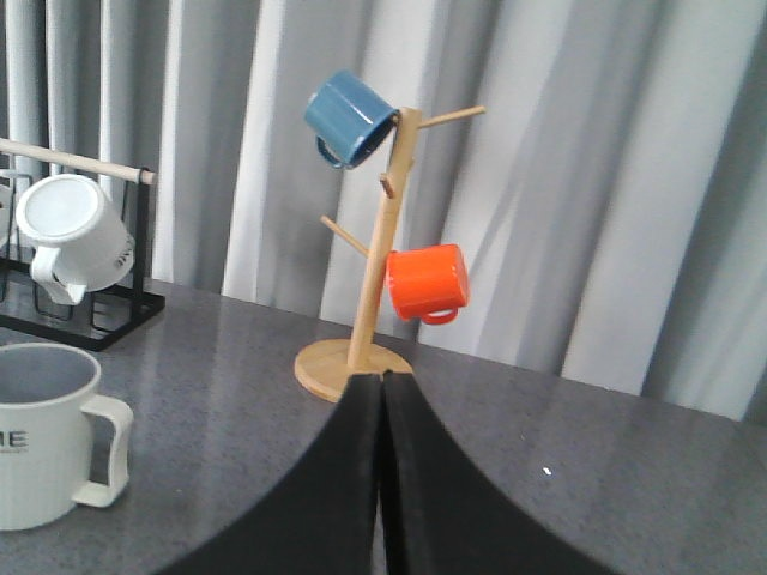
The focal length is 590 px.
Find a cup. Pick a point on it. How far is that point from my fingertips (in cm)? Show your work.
Where the fingertips would meet: at (394, 435), depth ≈ 11.7 cm
Cup: at (49, 380), depth ≈ 41.9 cm
Ahead = object depth - fingertip depth = 41.9 - 11.7 = 30.2 cm
Right of the fingertips ≈ -23.5 cm
Down from the fingertips ≈ 4.3 cm
Straight-line distance = sqrt(ahead^2 + right^2 + down^2) = sqrt(30.2^2 + (-23.5)^2 + 4.3^2) = 38.5 cm
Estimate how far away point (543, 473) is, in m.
0.538
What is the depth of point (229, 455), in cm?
48.6
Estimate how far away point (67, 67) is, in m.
0.731
